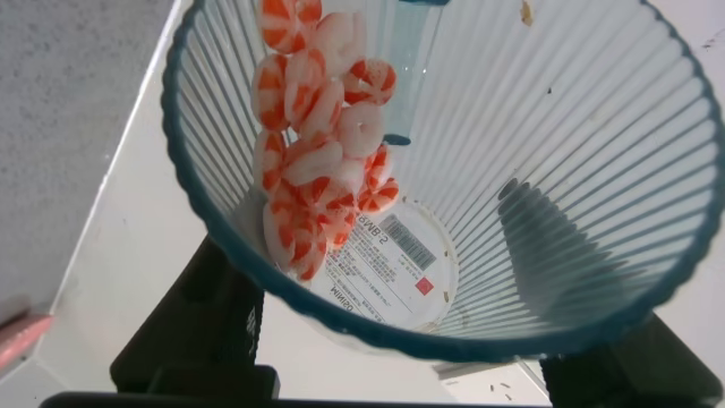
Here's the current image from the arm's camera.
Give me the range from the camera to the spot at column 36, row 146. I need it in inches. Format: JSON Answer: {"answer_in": 10.8}
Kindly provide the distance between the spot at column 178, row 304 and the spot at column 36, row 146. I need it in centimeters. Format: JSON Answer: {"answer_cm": 29.4}
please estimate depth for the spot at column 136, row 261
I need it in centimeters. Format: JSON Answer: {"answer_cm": 46.2}
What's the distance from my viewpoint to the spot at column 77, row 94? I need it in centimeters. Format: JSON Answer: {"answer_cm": 26.3}
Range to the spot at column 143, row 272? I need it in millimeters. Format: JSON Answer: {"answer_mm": 466}
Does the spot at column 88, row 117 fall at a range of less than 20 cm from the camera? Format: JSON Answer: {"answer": false}
